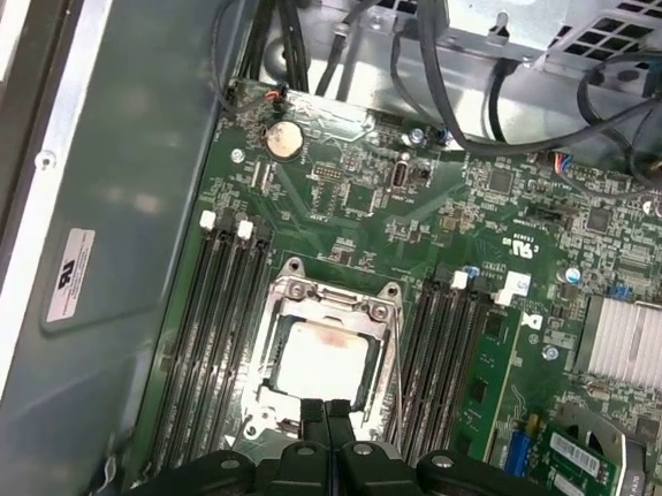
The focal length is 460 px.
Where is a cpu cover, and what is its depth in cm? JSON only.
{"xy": [331, 298], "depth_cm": 24.7}
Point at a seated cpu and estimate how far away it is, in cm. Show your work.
Location: (325, 359)
Endpoints: (281, 352), (361, 375)
Apparent size = sqrt((361 - 281)^2 + (375 - 352)^2) = 83 px
Physical size ≈ 4.5 cm
Distance = focal length * physical size / apparent size = 460 * 4.5 / 83 = 24.9 cm
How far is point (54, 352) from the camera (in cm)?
14.8
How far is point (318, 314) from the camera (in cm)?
24.5
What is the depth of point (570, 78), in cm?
27.0
